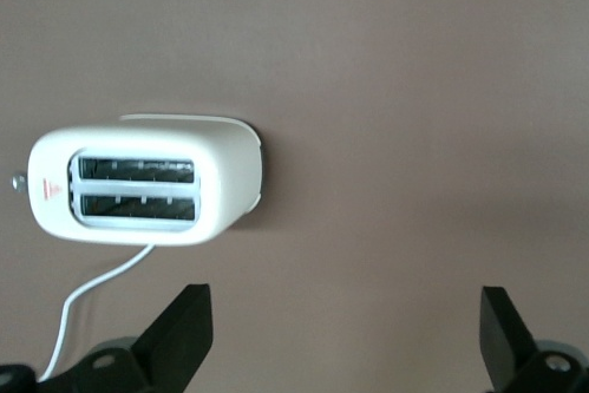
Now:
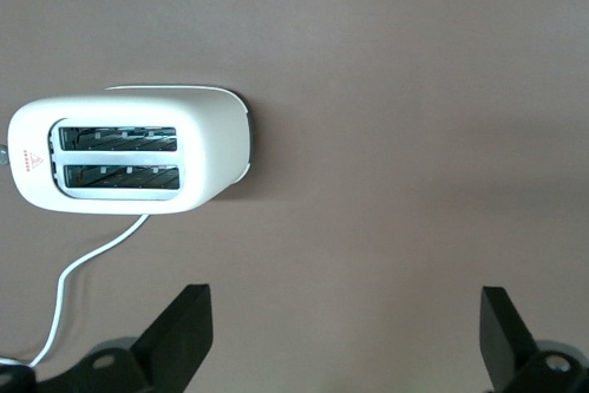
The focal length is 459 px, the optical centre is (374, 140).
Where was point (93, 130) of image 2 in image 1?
[111, 160]
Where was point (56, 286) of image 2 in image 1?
[60, 311]
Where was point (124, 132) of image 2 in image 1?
[140, 162]
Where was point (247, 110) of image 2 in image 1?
[260, 142]
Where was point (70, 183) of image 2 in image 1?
[85, 211]
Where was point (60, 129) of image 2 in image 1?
[80, 159]
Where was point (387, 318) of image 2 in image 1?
[391, 352]
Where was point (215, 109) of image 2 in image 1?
[231, 142]
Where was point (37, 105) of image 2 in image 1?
[58, 135]
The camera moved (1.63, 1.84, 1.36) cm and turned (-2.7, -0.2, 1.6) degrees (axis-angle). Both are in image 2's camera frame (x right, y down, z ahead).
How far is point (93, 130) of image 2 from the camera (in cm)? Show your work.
Match in image 1: (111, 160)
Lens distortion: small
With the camera's turn undone = (111, 160) rotated by (2.7, 0.2, -1.6) degrees = (114, 146)
Parallax in x = 114 − 93 = 21 px
Pixels from centre = 114 − 374 = -260 px
Depth = (focal length × move right − pixels from centre × move ahead) ÷ parallax = (459 × 1.63 − (-260) × 1.36) ÷ 21 = (748.17 − (-353.6)) ÷ 21 = 1101.77 ÷ 21 = 52.5 cm
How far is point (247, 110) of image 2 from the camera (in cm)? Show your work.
Match in image 1: (260, 142)
Lens distortion: small
With the camera's turn undone = (260, 142) rotated by (2.7, 0.2, -1.6) degrees = (261, 124)
Parallax in x = 261 − 247 = 14 px
Pixels from centre = 261 − 374 = -113 px
Depth = (focal length × move right − pixels from centre × move ahead) ÷ parallax = (459 × 1.63 − (-113) × 1.36) ÷ 14 = (748.17 − (-153.68)) ÷ 14 = 901.85 ÷ 14 = 64.4 cm
